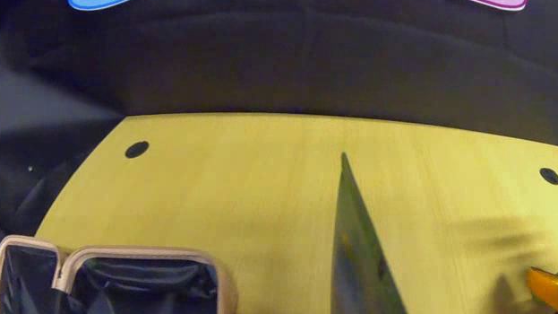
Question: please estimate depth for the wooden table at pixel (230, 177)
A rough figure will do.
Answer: 0.46 m from the camera.

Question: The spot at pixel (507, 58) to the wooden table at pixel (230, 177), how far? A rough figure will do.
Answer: 0.50 m

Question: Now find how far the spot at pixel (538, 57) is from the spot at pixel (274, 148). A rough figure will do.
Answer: Estimated: 0.50 m.

